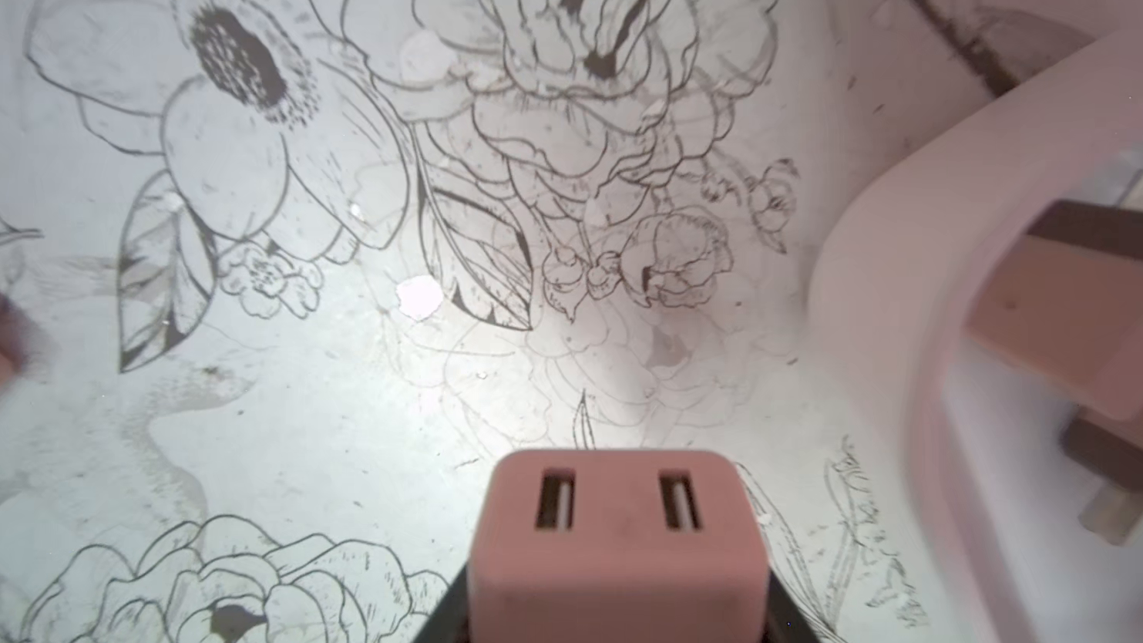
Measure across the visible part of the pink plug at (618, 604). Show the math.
Actual size ≈ 3.9 cm
Edge pixels: (468, 604), (765, 604)
Size in pixels = 765 - 468 = 297 px
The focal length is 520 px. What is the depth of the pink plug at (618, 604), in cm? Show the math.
Distance from the camera = focal length × actual size / size in pixels = 520 × 3.9 / 297 = 6.8 cm
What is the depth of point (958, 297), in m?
0.090
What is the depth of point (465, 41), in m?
0.129
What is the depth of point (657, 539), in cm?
7.0
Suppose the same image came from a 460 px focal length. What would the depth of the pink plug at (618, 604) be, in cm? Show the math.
Distance from the camera = focal length × actual size / size in pixels = 460 × 3.9 / 297 = 6.0 cm
